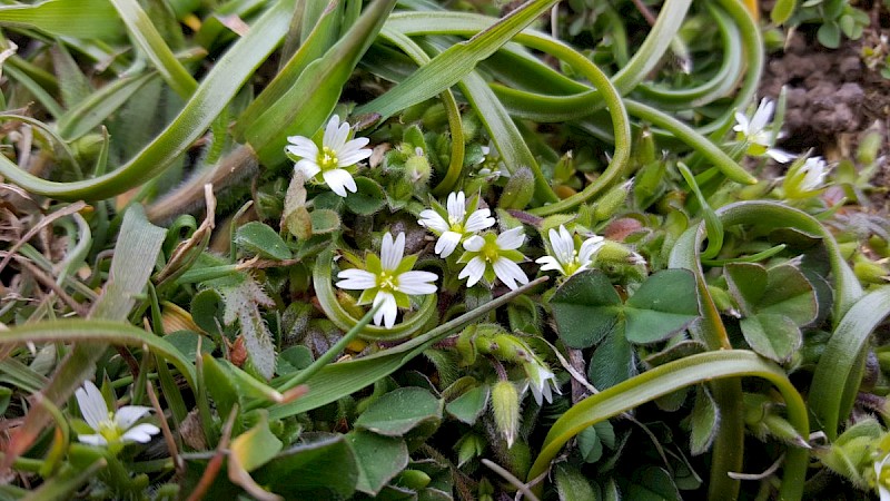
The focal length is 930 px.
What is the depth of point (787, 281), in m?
0.12
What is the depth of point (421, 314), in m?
0.12
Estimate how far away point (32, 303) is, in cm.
11.8
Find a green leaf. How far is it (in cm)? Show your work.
Position in the image: (383, 360)
Edges: (269, 413), (543, 280)
Apparent span = sqrt((543 - 269)^2 + (413 - 280)^2) = 305 px
Actual span ≈ 3.6 cm
Distance from the camera = focal length * actual span / apparent span = 930 * 3.6 / 305 = 11.0 cm
